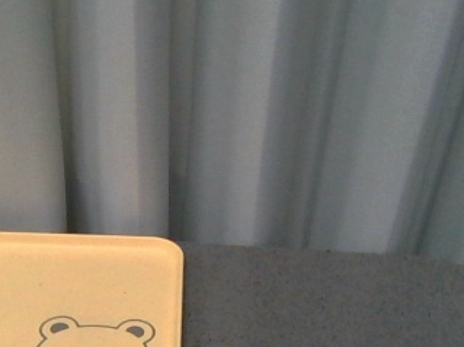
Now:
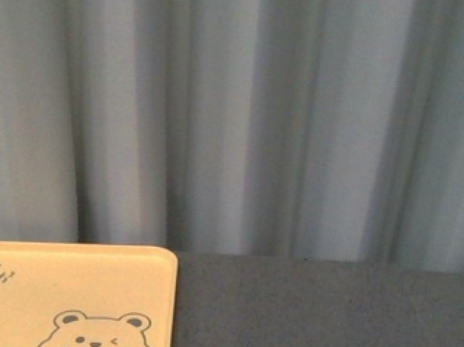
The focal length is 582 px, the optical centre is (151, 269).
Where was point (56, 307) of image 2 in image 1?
[41, 312]
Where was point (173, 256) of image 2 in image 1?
[178, 249]
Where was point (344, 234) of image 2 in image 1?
[371, 223]
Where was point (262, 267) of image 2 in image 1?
[279, 262]
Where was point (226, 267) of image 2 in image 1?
[237, 262]
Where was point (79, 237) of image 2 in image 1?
[67, 225]
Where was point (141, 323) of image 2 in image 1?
[144, 332]
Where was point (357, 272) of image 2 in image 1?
[387, 267]
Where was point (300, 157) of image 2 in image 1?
[324, 134]
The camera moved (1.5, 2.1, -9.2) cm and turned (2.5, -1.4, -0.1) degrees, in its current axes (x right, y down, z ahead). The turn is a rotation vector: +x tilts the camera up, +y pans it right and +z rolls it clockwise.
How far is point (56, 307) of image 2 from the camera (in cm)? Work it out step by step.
In image 1: (41, 312)
Lens distortion: small
Corrected for the turn = (41, 312) rotated by (-2.5, 1.4, 0.1) degrees = (55, 337)
Disparity in y = 337 − 307 = 30 px
Pixels from centre = 337 − 269 = 68 px
Depth = (focal length × move down − pixels from centre × move ahead) ÷ disparity = (582 × 2.1 − 68 × (-9.2)) ÷ 30 = (1222.2 − (-625.6)) ÷ 30 = 1847.8 ÷ 30 = 61.6 cm
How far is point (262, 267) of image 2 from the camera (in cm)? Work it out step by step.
In image 1: (279, 262)
Lens distortion: small
Corrected for the turn = (279, 262) rotated by (-2.5, 1.4, 0.1) degrees = (294, 288)
Disparity in x = 294 − 262 = 32 px
Pixels from centre = 294 − 151 = 143 px
Depth = (focal length × move right − pixels from centre × move ahead) ÷ disparity = (582 × 1.5 − 143 × (-9.2)) ÷ 32 = (873 − (-1315.6)) ÷ 32 = 2188.6 ÷ 32 = 68.4 cm
